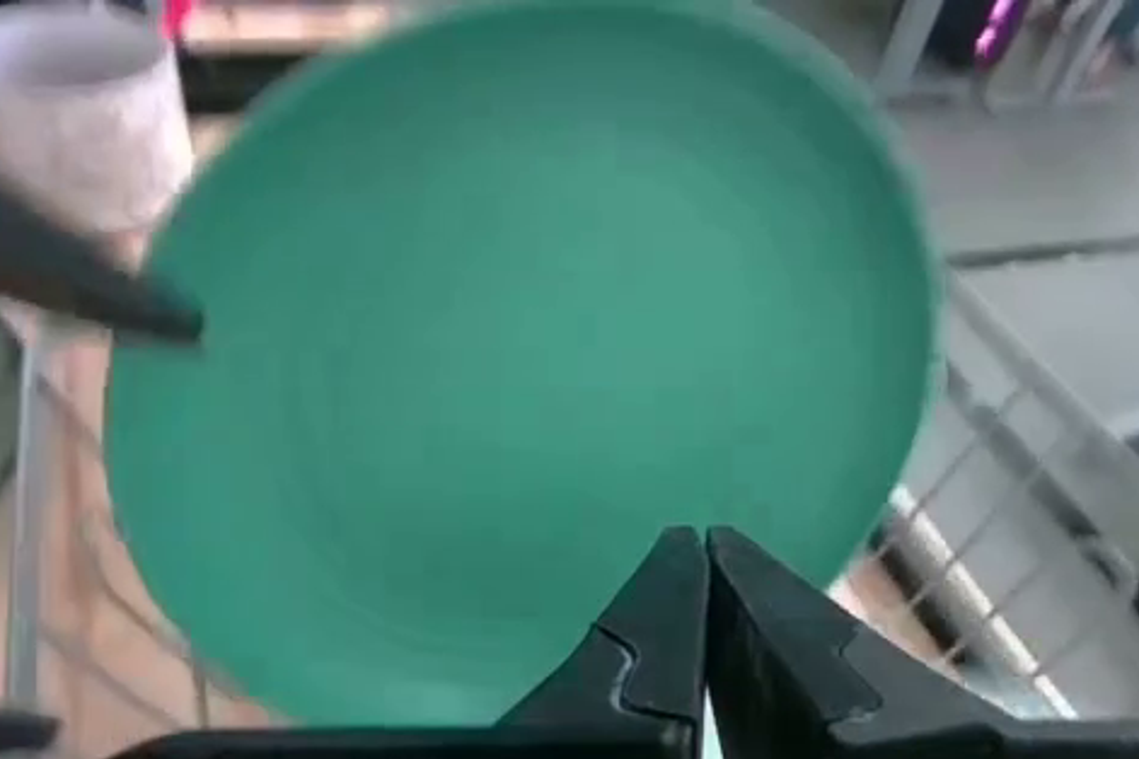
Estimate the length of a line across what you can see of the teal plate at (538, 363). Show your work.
Real span: about 22.5 cm
Edges: (115, 507), (911, 184)
Span in pixels = sqrt((911 - 115)^2 + (507 - 184)^2) = 859 px
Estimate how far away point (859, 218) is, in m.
0.238
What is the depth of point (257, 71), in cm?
58.8
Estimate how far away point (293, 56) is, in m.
0.613
